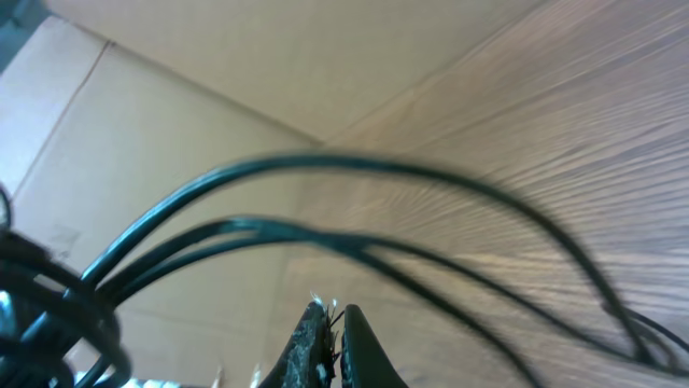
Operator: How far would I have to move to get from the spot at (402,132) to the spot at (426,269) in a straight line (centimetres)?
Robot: Approx. 31.2 cm
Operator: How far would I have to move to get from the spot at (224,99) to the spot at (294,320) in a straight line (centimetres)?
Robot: Approx. 67.5 cm
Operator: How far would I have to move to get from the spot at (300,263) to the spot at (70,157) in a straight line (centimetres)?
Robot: Approx. 62.8 cm
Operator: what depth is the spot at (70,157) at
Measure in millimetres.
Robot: Approx. 850 mm
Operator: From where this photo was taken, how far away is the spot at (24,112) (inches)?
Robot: Approx. 32.6 in
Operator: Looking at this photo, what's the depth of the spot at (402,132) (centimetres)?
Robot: Approx. 72.4 cm
